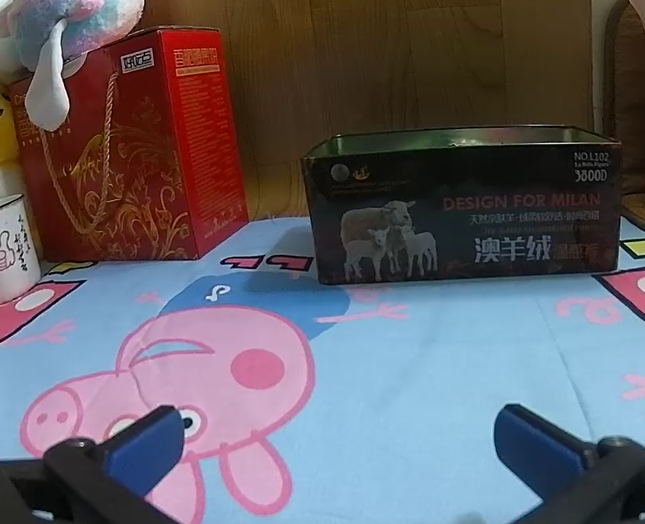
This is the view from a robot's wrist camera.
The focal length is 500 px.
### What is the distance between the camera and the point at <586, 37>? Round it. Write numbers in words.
Thirty-eight centimetres.

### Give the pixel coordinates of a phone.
Phone not found.

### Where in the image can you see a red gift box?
<134, 150>

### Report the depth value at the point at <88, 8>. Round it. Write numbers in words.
Thirty-three centimetres.

